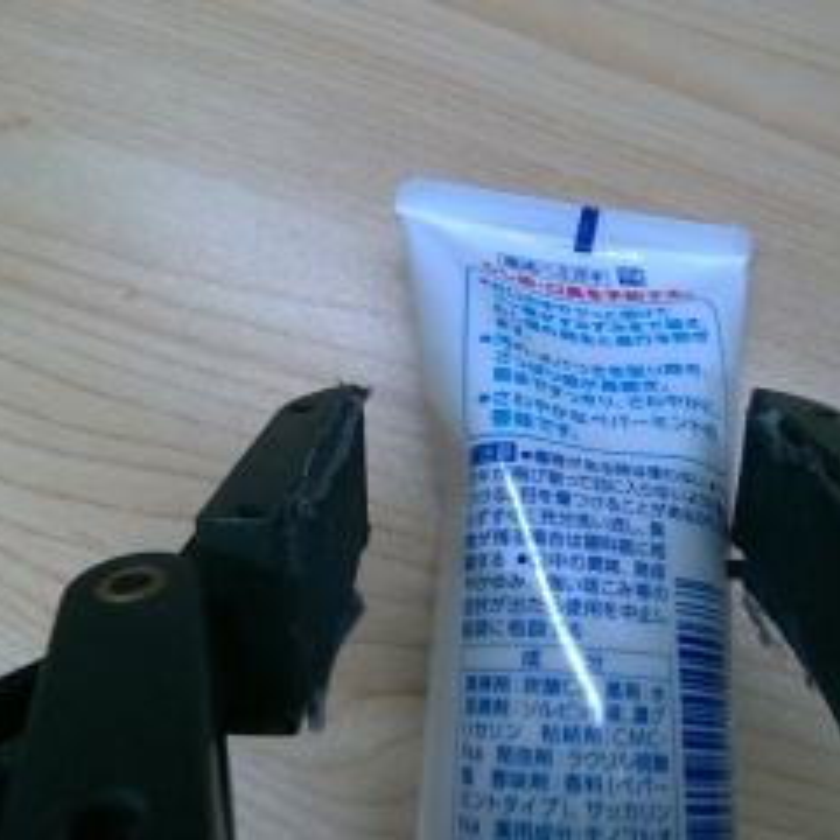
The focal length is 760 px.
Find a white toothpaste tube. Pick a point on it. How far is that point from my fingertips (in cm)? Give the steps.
Where the fingertips would meet: at (552, 464), depth ≈ 11.2 cm
White toothpaste tube: at (579, 299), depth ≈ 11.6 cm
Ahead = object depth - fingertip depth = 11.6 - 11.2 = 0.4 cm
Right of the fingertips ≈ 0.4 cm
Down from the fingertips ≈ -2.5 cm
Distance = √(ahead² + right² + down²) = √(0.4² + 0.4² + (-2.5)²) = 2.6 cm
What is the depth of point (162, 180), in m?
0.141
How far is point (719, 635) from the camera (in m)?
0.096
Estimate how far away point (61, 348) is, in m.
0.131
